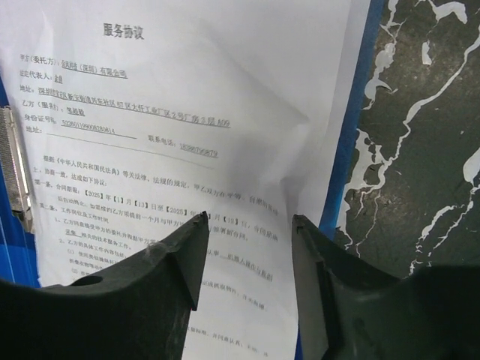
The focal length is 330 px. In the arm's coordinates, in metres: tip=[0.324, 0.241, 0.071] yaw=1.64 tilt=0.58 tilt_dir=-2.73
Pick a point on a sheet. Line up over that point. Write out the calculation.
Sheet: at (174, 94)
Spot straight below the gripper: (270, 183)
Error right in the image ~ -0.056 m
Error up in the image ~ 0.053 m
Image right, in the arm's axes = (cos(yaw), sin(yaw)) = (cos(1.64), sin(1.64)) = (-0.069, 0.998)
Image up, in the arm's axes = (-sin(yaw), cos(yaw)) = (-0.998, -0.069)
Move = error right * image right + error up * image up = -0.056 * (-0.069, 0.998) + 0.053 * (-0.998, -0.069) = (-0.049, -0.060) m
Goal = tip + move = (0.324, 0.241) + (-0.049, -0.060) = (0.275, 0.181) m
Length of the move = sqrt((-0.049)**2 + (-0.060)**2) = 0.077 m
Lined up before the move (within 0.02 m)? 0.077 >= 0.02, so no
